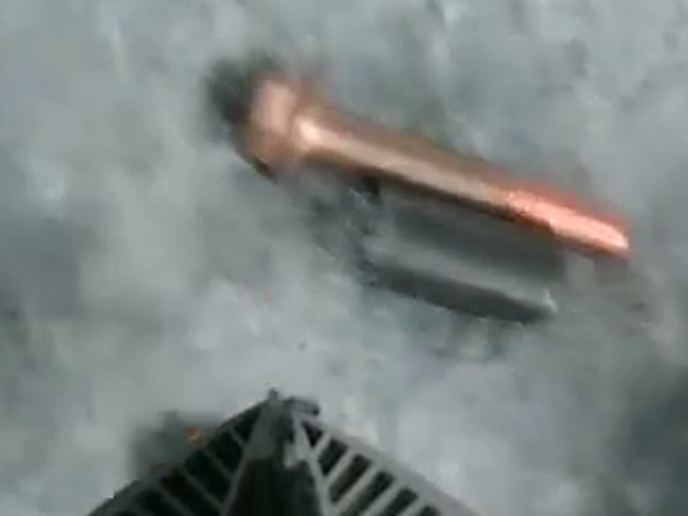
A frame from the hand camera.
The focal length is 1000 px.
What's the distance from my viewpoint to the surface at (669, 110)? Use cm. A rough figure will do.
Roughly 20 cm from the viewpoint.
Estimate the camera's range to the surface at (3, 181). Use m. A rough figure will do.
It's roughly 0.16 m from the lens.
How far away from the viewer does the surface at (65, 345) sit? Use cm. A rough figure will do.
Roughly 16 cm.
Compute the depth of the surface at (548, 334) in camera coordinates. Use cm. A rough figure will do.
The camera is 18 cm from the surface at (548, 334).
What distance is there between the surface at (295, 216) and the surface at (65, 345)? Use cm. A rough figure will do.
I get 4 cm.
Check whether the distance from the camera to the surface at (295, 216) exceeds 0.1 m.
yes
